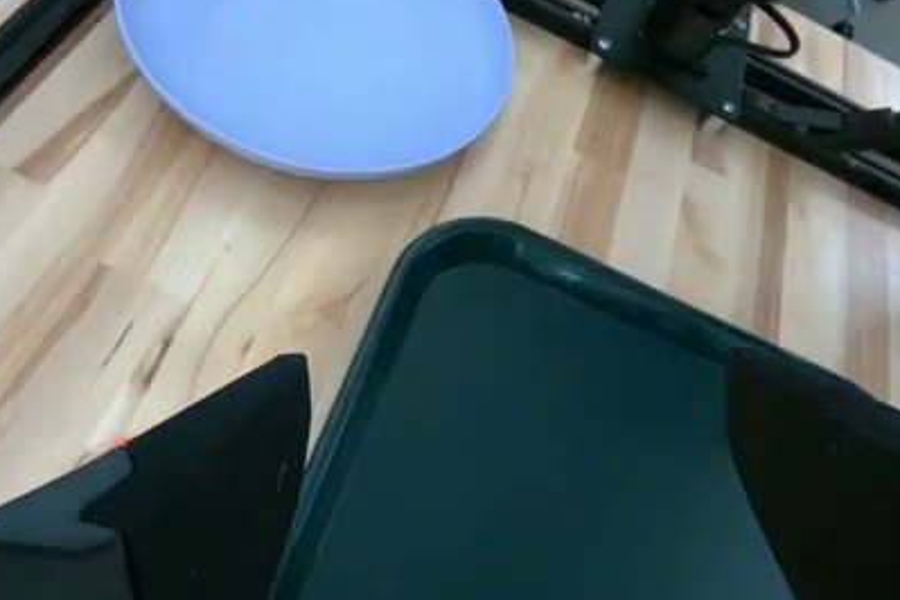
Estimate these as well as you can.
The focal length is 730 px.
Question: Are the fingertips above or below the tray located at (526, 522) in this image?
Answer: above

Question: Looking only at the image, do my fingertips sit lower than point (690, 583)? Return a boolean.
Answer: false

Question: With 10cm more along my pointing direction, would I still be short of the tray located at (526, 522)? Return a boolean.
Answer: true

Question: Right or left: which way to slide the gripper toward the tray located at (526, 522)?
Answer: right

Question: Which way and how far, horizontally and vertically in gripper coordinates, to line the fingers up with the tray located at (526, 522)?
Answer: right by 3.0cm / down by 20.2cm

